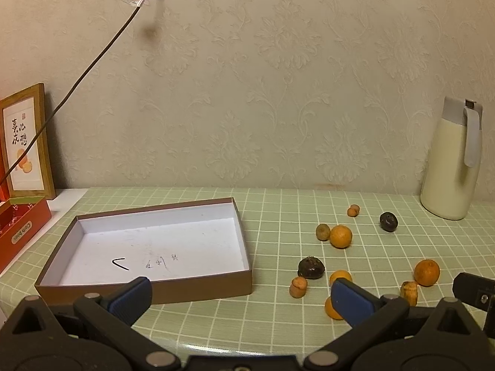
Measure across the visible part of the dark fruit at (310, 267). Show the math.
Actual size ≈ 4.0 cm
Edges: (298, 264), (324, 272)
Apparent size = √((324 - 298)² + (272 - 264)²) = 27 px
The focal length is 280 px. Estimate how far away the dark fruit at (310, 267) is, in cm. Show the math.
Distance = focal length · actual size / apparent size = 280 · 4.0 / 27 = 41.5 cm
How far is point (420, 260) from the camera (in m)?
0.407
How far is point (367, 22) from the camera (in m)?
0.451
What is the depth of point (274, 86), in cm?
56.0
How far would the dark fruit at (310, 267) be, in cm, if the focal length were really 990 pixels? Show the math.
Distance = focal length · actual size / apparent size = 990 · 4.0 / 27 = 146.7 cm
